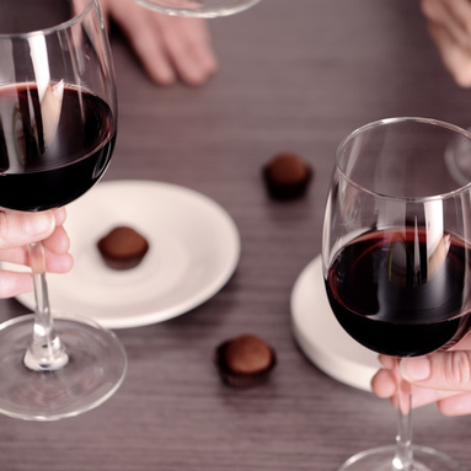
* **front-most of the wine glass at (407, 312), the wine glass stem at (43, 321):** wine glass
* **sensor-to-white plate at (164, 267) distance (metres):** 0.854
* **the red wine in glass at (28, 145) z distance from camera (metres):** 0.687
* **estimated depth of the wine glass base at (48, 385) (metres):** 0.782
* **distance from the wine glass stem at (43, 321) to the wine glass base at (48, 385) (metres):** 0.032
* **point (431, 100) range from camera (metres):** 0.970
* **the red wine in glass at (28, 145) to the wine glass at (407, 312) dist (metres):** 0.184
